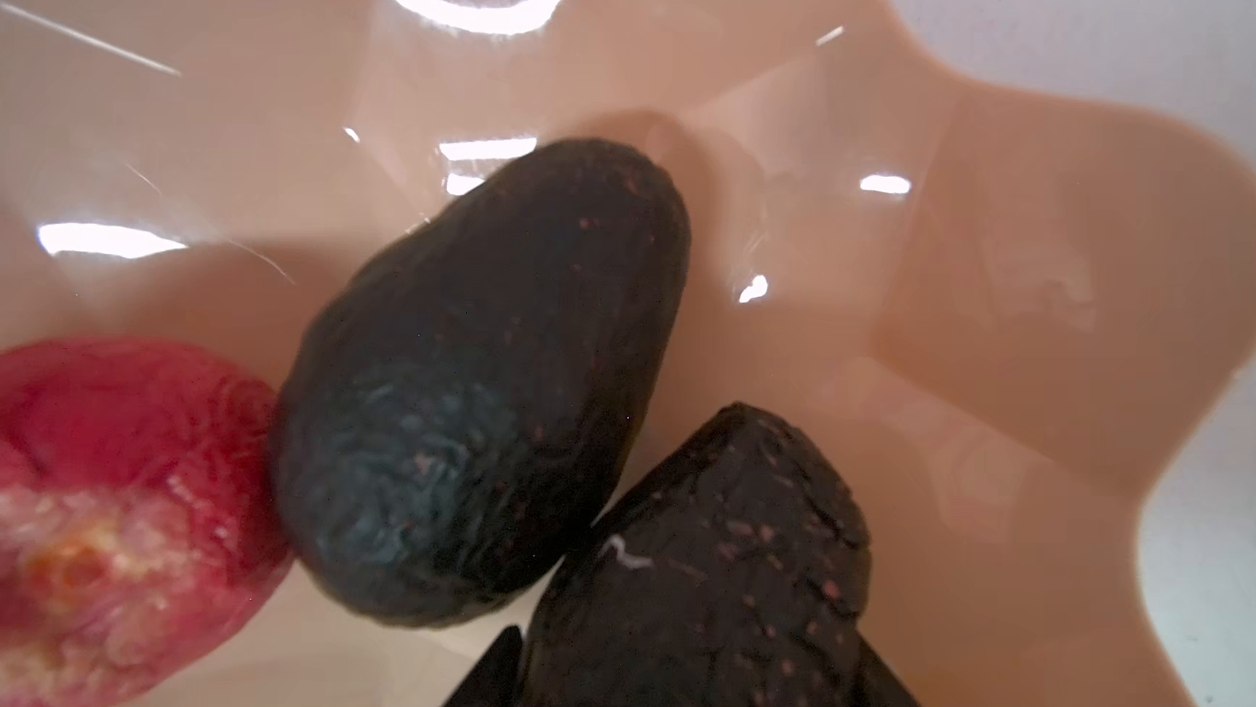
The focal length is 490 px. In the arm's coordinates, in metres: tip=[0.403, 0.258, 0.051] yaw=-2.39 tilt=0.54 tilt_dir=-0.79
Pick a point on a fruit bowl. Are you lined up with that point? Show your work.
Fruit bowl: at (983, 281)
Where the gripper would land: (661, 650)
Offset right in the image ≈ 0.058 m
Offset up in the image ≈ 0.065 m
Image right, in the arm's axes = (cos(yaw), sin(yaw)) = (cos(-2.39), sin(-2.39)) = (-0.731, -0.683)
Image up, in the arm's axes = (-sin(yaw), cos(yaw)) = (0.683, -0.731)
Move = offset right × image right + offset up × image up = 0.058 × (-0.731, -0.683) + 0.065 × (0.683, -0.731) = (0.002, -0.087) m
Target = tip + move = (0.403, 0.258) + (0.002, -0.087) = (0.405, 0.171) m
Distance to move = √(0.002² + (-0.087)²) = 0.087 m
Lined up (within 0.02 m)? 0.087 ≥ 0.02, so no
